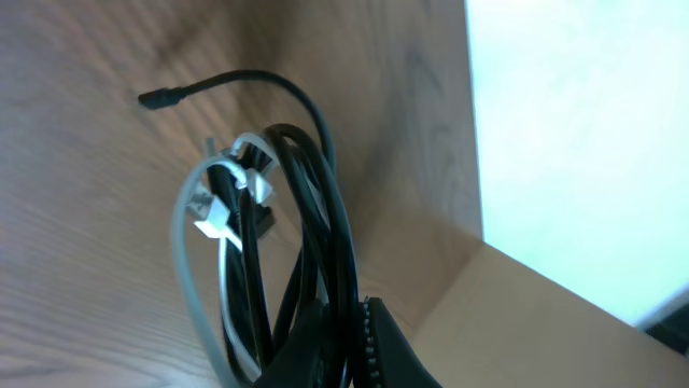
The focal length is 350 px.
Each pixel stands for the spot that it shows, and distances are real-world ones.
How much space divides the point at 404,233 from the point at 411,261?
3.98 inches

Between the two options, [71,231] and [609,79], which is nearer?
[71,231]

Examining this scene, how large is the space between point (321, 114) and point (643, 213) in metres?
0.473

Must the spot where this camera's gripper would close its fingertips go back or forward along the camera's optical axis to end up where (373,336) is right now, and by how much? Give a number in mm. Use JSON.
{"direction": "back", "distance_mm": 23}

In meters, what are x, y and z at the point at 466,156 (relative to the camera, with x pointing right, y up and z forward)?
(0.210, 0.066, 0.614)

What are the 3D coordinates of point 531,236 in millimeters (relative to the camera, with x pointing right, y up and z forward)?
(393, -90, 743)

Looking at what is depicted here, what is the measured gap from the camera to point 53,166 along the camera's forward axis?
8.13 inches

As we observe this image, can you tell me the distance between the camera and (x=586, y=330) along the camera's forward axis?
77.4 centimetres

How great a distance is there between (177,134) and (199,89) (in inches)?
1.40

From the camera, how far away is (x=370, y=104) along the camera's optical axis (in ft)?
1.236

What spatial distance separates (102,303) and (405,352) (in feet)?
0.954

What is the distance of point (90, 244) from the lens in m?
0.242

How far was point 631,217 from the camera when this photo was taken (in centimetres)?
50.0

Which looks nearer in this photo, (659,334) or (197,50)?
(197,50)

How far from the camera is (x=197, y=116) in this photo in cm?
25.3

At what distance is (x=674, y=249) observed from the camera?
0.493 meters

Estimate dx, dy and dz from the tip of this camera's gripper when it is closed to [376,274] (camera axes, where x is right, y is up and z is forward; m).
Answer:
(0.049, -0.098, 0.483)

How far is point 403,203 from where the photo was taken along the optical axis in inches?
20.83

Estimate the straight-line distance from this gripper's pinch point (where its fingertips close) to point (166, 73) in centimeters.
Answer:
20.8

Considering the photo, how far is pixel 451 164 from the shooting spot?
23.05 inches

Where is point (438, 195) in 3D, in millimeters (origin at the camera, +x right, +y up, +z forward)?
(159, -2, 608)

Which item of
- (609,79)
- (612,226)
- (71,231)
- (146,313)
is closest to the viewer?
(71,231)

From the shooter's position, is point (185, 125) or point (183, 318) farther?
point (183, 318)

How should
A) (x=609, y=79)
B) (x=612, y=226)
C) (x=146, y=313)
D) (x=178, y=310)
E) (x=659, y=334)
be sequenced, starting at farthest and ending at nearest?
(x=659, y=334)
(x=612, y=226)
(x=609, y=79)
(x=178, y=310)
(x=146, y=313)

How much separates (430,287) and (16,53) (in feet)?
2.556

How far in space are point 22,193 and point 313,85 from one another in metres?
0.218

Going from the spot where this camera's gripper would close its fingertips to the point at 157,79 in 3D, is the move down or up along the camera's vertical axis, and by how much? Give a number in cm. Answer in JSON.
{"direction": "up", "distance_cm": 10.8}
